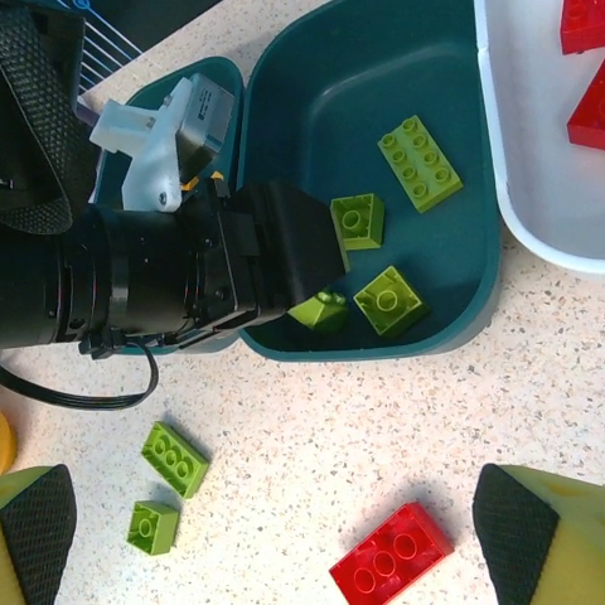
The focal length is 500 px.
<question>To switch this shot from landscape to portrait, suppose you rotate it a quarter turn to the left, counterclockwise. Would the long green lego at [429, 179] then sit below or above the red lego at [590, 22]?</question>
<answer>below</answer>
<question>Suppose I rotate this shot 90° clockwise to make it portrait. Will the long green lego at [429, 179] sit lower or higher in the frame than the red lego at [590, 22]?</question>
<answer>higher</answer>
